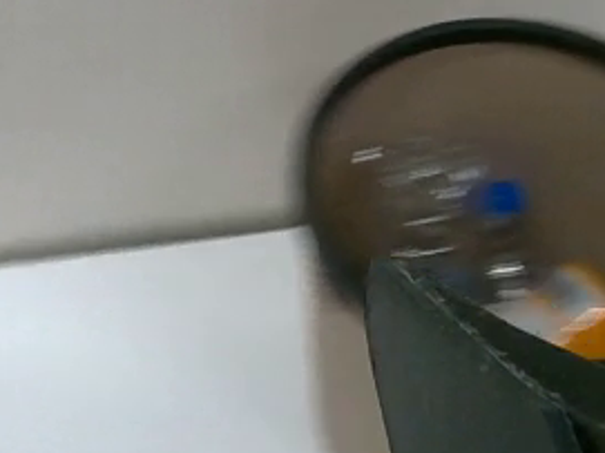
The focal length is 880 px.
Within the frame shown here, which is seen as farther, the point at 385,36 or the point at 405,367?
the point at 385,36

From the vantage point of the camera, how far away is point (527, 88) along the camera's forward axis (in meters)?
0.456

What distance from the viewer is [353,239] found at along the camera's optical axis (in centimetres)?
39.6

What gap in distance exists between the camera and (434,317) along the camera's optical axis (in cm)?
11.7

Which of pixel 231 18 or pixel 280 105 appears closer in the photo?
pixel 231 18

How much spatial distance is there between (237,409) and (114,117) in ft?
0.685

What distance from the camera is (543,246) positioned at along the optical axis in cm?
46.5

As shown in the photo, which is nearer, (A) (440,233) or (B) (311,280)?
(A) (440,233)

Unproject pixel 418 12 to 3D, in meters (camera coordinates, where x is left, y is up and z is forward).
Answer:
(-0.067, 0.126, 0.527)

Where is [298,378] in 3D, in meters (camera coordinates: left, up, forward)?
(0.005, -0.101, 0.603)

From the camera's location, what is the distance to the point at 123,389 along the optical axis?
593 mm

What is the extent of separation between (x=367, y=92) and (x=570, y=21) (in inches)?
7.53

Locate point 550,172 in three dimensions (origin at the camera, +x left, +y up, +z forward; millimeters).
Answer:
(-126, 28, 479)

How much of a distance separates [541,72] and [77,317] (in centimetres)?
35.7

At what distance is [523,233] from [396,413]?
0.358 meters

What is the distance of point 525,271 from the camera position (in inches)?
17.31

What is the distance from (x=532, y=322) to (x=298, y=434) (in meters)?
0.238

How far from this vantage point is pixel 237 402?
592 millimetres

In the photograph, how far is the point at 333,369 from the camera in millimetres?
607

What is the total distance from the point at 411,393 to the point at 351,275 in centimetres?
24.2

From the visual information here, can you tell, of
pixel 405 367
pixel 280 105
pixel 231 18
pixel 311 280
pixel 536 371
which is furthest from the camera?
pixel 311 280

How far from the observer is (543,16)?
1.799 feet

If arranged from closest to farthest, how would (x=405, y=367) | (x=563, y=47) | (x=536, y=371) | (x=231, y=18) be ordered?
(x=536, y=371) < (x=405, y=367) < (x=563, y=47) < (x=231, y=18)
